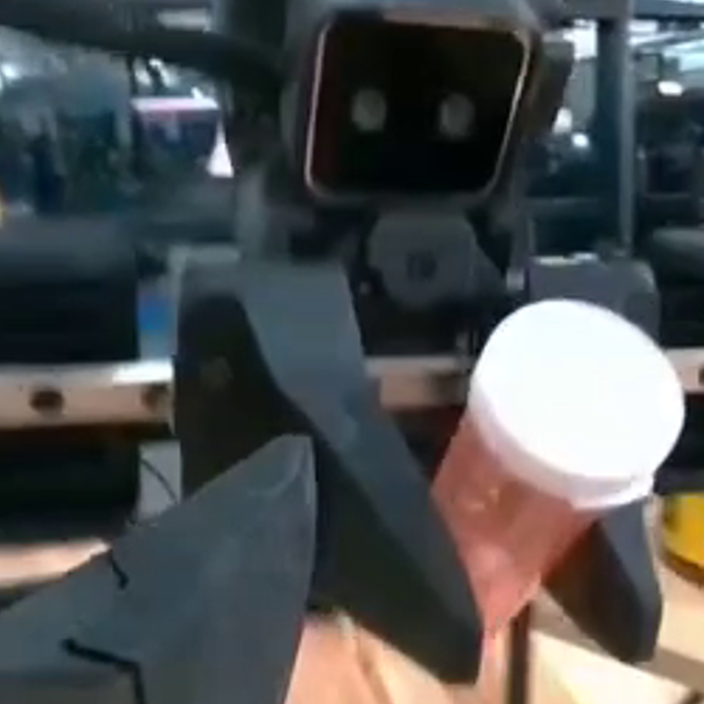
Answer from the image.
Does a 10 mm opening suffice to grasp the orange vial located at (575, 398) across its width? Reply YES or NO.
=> NO
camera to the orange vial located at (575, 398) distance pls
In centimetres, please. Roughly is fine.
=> ~11 cm
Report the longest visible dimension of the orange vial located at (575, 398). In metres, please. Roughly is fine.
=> ~0.04 m
